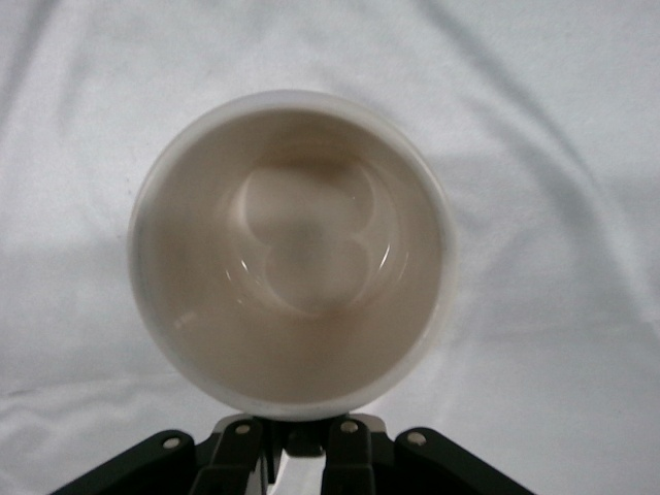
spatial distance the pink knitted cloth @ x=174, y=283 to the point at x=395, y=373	Not in the image
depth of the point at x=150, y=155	11.0 inches
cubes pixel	Not in the image
